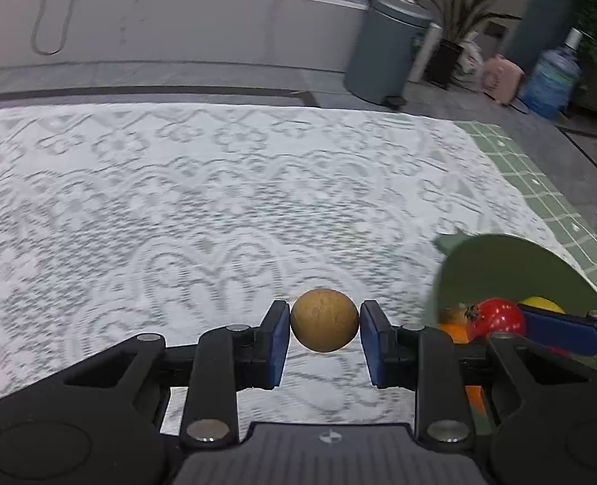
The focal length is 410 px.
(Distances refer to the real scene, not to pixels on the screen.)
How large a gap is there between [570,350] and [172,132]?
1.409 ft

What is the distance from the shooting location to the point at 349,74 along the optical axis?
1546 millimetres

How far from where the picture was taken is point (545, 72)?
1.919 metres

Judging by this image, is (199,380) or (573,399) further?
(199,380)

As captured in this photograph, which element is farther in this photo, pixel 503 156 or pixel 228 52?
pixel 228 52

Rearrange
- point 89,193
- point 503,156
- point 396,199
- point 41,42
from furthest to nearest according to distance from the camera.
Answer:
point 41,42 > point 503,156 > point 396,199 > point 89,193

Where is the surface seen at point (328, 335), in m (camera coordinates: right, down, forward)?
(0.011, 0.035, 0.149)

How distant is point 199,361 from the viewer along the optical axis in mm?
90

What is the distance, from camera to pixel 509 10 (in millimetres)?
1818

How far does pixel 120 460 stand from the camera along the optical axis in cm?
5.3

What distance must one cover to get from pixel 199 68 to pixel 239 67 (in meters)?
0.164

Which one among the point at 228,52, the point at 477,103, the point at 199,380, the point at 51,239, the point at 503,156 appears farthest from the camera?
the point at 477,103

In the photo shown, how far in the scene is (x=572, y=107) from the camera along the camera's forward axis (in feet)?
6.987

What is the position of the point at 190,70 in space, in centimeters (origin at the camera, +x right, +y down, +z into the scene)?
(-40.9, -62.8, 139.0)

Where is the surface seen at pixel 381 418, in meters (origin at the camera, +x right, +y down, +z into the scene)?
(0.058, 0.128, 0.274)

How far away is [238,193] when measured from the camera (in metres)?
0.398

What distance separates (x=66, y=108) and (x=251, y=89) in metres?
1.040

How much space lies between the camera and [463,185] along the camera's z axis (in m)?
0.502

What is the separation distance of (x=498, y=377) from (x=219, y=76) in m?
1.511

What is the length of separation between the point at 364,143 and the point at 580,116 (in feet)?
9.046

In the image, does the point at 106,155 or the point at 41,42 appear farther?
the point at 41,42

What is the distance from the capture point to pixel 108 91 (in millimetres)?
1196

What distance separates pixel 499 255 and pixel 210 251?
247mm
